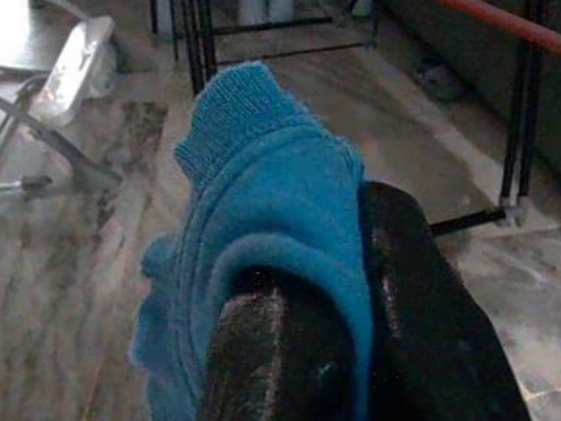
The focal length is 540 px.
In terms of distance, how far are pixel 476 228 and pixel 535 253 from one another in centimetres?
11.9

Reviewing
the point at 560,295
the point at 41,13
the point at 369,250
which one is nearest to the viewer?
the point at 369,250

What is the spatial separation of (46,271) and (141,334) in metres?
0.87

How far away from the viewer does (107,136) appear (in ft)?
3.70

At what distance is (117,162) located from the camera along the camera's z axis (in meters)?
1.08

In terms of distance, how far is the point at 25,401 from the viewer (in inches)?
30.61

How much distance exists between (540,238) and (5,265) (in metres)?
0.98

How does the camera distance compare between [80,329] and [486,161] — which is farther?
[486,161]

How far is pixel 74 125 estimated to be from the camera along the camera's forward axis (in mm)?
1141

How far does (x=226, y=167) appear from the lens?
0.272ft

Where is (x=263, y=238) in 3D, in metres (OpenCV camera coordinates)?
(-0.002, 0.003, 0.068)

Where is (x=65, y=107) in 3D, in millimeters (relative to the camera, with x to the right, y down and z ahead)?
(-364, -175, 900)

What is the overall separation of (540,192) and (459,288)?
3.900 feet

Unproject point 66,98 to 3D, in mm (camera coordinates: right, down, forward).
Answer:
(-369, -195, 918)

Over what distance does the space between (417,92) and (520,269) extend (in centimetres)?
53.3

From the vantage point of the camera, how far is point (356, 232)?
0.243ft

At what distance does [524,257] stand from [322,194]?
104.4 centimetres

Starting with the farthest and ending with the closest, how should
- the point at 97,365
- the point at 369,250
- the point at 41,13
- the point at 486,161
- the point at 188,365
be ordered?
the point at 41,13 → the point at 486,161 → the point at 97,365 → the point at 188,365 → the point at 369,250

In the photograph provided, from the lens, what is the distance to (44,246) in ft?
3.09

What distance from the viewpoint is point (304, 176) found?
0.08 metres

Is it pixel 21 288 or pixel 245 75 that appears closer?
pixel 245 75

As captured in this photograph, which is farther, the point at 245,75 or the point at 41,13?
the point at 41,13

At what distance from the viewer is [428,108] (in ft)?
4.19
